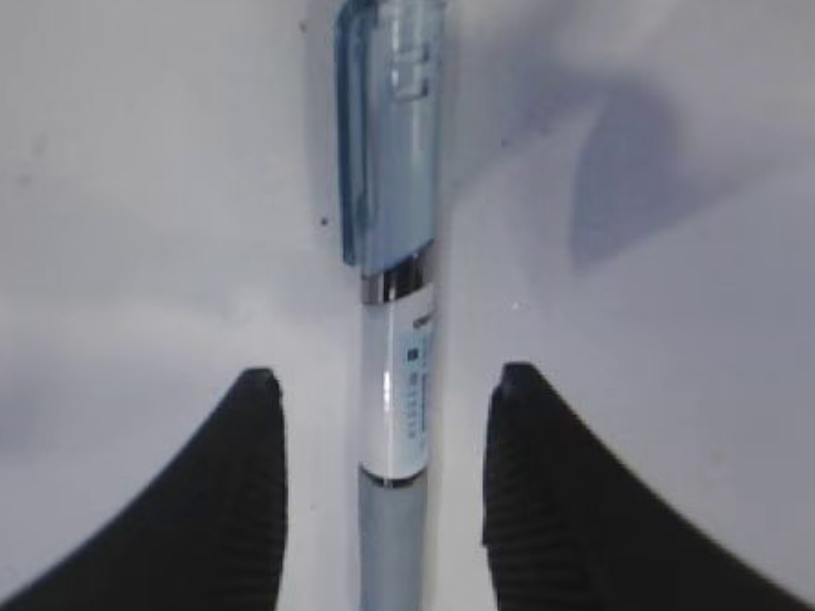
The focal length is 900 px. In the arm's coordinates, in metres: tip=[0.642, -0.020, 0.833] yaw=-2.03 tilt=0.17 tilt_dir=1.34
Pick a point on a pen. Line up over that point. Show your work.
Pen: at (401, 276)
Where the gripper would land: (398, 304)
Offset right in the picture: about 0.000 m
Offset up in the picture: about 0.006 m
Picture right, in the arm's axes = (cos(yaw), sin(yaw)) = (cos(-2.03), sin(-2.03)) = (-0.443, -0.896)
Picture up, in the arm's axes = (-sin(yaw), cos(yaw)) = (0.896, -0.443)
Move = offset right * picture right + offset up * picture up = 0.000 * (-0.443, -0.896) + 0.006 * (0.896, -0.443) = (0.005, -0.003) m
New position = tip + move = (0.642, -0.020) + (0.005, -0.003) = (0.647, -0.023) m
Length of the move = sqrt(0.005^2 + (-0.003)^2) = 0.006 m
Already lined up (within 0.02 m)? 0.006 < 0.02, so yes
